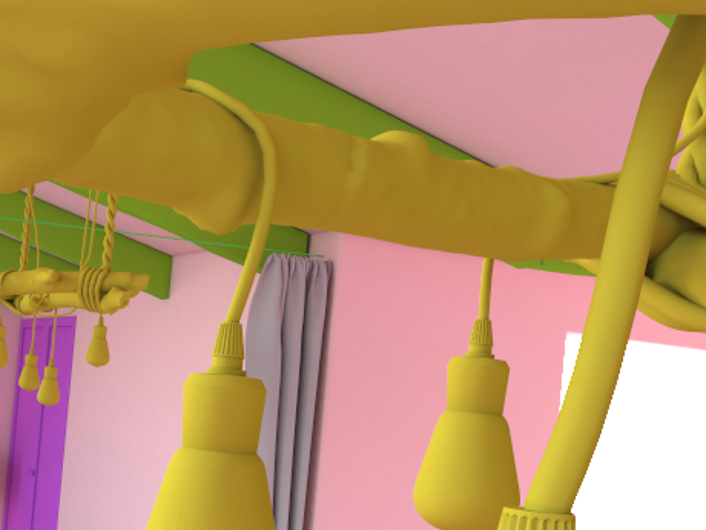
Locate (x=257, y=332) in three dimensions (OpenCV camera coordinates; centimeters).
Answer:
(-48, 33, 676)

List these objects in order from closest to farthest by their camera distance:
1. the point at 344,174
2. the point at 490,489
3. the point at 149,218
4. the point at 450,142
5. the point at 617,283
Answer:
1. the point at 617,283
2. the point at 344,174
3. the point at 490,489
4. the point at 450,142
5. the point at 149,218

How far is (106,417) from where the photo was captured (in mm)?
9708

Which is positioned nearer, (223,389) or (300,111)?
(223,389)

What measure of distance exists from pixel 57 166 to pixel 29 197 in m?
6.41

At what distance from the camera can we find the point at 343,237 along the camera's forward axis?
22.5ft

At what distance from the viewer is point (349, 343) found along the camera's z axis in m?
6.85

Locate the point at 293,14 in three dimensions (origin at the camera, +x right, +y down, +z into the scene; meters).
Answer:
(-0.01, -0.05, 0.30)

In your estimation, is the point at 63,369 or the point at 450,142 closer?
the point at 450,142

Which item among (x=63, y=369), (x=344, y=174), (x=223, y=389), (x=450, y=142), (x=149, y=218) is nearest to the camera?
(x=223, y=389)

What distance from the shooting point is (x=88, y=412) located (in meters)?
10.1

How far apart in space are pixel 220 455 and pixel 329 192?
0.75ft

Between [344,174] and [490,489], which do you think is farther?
[490,489]

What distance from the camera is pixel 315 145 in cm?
103

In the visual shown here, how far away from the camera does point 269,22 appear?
310 mm

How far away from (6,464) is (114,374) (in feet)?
9.40

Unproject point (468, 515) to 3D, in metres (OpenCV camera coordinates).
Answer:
(0.11, 0.23, 1.28)

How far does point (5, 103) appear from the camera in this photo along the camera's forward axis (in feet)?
1.13

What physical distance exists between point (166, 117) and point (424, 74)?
375 centimetres

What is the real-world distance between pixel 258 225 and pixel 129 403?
854 cm

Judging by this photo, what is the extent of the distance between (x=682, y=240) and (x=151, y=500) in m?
7.62

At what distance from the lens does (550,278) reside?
745 cm

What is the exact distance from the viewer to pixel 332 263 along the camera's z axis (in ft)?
22.7
